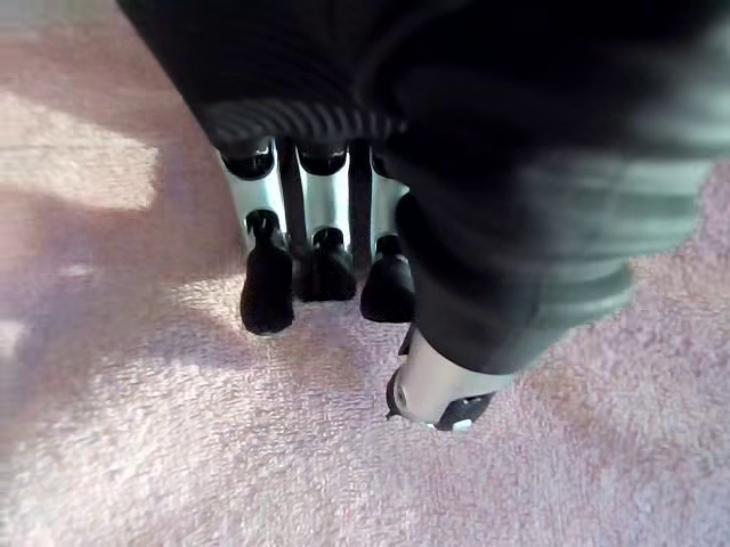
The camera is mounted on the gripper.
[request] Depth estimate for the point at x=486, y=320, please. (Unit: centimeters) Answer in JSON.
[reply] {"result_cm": 6.3}
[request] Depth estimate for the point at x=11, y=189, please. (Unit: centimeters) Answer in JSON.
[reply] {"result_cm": 11.2}
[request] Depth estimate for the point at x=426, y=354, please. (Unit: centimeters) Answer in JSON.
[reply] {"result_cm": 8.1}
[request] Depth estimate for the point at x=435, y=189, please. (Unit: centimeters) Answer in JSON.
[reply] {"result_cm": 5.9}
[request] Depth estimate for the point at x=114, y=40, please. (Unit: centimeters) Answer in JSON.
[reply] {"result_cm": 10.7}
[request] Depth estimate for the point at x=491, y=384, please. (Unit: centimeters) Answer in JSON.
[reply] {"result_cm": 7.9}
